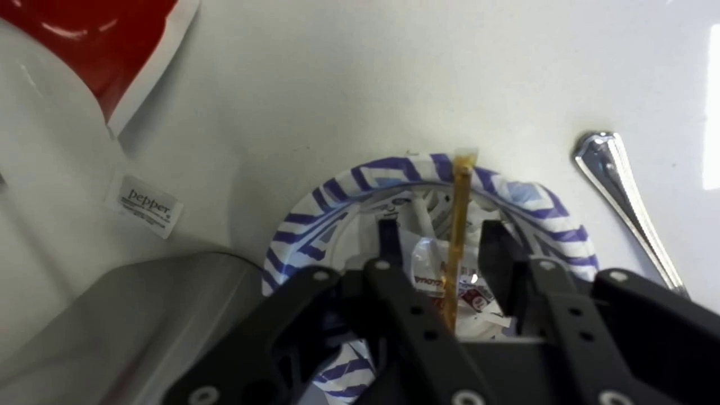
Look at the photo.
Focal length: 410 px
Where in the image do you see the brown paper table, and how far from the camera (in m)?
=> No brown paper table in this image
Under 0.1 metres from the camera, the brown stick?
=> No
